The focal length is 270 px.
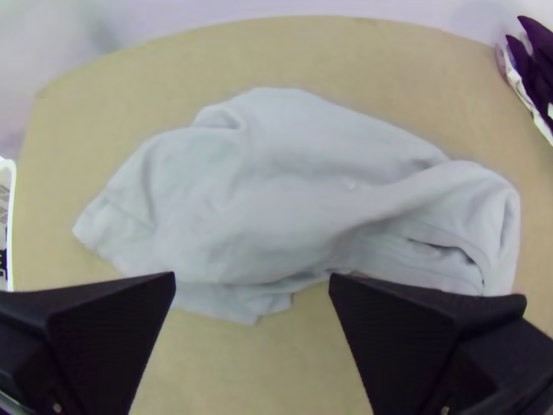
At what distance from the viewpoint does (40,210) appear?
9.95 inches

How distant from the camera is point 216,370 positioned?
225 mm

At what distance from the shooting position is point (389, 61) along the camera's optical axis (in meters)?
0.325

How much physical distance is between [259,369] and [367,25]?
19.80 inches

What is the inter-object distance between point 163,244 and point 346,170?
0.199 metres

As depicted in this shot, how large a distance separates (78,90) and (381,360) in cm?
47.1

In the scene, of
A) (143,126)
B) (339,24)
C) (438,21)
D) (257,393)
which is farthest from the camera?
(438,21)

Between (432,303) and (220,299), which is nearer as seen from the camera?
(432,303)

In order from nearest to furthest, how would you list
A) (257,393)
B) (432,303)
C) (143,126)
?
(432,303) < (257,393) < (143,126)

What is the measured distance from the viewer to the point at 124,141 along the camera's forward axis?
0.278m

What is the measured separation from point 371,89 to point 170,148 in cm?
25.9

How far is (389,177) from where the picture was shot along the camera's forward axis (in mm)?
269

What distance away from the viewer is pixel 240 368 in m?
0.227

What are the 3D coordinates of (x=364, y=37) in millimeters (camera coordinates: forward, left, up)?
(335, -143, 263)

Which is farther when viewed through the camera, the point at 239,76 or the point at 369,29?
the point at 369,29

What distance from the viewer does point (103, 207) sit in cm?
25.4

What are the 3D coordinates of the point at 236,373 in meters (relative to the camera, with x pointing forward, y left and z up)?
(0.225, 0.036, -0.165)

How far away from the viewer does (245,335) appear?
235mm

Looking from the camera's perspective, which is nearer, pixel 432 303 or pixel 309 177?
pixel 432 303

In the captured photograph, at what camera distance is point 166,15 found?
35.6cm

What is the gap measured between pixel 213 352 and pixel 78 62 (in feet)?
1.885

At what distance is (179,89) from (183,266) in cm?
21.8

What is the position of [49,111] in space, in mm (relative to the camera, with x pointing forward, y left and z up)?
(290, 362, 162)
